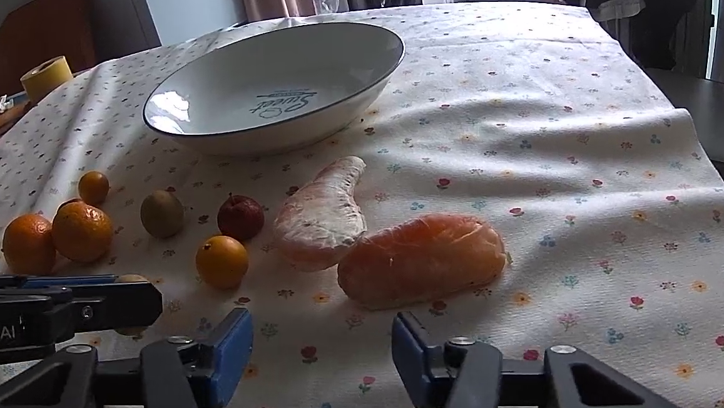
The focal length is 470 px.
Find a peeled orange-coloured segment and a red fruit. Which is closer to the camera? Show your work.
Peeled orange-coloured segment: at (434, 256), depth ≈ 19.5 cm
Red fruit: at (239, 216), depth ≈ 24.9 cm
Comparison: 19.5 < 24.9
Closer to the camera: peeled orange-coloured segment
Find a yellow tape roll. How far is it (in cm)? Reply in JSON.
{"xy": [45, 78], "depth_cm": 59.8}
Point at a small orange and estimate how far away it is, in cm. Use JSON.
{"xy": [27, 244], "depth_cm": 24.7}
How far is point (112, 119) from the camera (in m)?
0.457
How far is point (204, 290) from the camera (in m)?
0.229
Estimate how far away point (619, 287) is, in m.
0.174
